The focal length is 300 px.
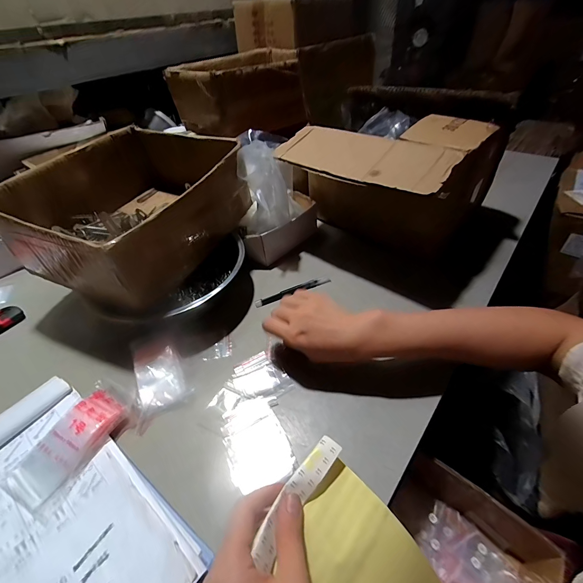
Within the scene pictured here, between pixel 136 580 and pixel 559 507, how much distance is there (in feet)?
2.371

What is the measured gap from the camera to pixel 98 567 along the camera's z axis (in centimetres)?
26.7

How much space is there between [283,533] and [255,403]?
0.500 ft

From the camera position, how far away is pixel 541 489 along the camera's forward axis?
614mm

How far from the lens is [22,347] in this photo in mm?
471

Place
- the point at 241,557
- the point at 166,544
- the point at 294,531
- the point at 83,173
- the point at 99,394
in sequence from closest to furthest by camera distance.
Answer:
the point at 241,557, the point at 294,531, the point at 166,544, the point at 99,394, the point at 83,173

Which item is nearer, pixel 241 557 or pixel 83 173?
pixel 241 557

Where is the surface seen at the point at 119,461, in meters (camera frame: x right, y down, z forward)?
(-0.190, 0.188, 0.332)

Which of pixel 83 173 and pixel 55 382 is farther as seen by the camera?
pixel 83 173

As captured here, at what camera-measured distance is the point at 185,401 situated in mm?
383

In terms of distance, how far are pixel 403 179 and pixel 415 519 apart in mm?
443

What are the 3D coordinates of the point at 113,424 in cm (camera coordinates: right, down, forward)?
(-21.0, 15.7, 35.5)

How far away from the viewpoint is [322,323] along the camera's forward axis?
35.4 centimetres

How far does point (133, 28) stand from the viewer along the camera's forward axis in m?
0.757

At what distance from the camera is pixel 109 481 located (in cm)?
31.7

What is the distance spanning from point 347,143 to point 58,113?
75.1 centimetres

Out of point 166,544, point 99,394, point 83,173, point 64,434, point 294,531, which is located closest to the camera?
point 294,531

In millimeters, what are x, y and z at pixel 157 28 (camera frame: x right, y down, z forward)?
(-355, -694, 793)

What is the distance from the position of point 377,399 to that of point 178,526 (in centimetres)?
24.6

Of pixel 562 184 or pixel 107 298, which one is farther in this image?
pixel 562 184

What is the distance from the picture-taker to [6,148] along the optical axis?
0.681 metres

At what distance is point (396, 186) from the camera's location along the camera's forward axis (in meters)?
0.397

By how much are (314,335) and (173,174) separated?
0.478 meters
